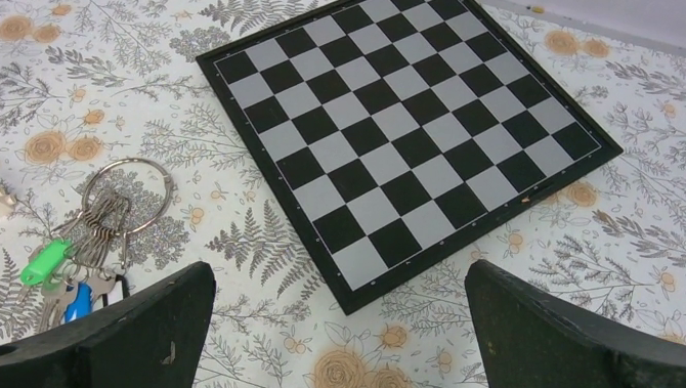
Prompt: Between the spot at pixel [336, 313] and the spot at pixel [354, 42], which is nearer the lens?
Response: spot at pixel [336, 313]

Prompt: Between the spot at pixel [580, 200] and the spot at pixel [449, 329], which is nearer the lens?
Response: spot at pixel [449, 329]

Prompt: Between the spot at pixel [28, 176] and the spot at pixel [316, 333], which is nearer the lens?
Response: spot at pixel [316, 333]

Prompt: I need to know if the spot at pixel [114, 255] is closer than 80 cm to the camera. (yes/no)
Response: Yes

